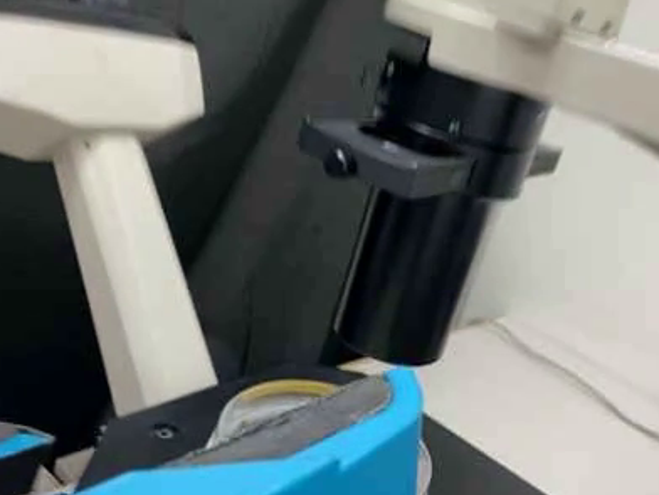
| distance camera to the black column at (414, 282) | 27.9 centimetres |
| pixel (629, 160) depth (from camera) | 88.8 centimetres |
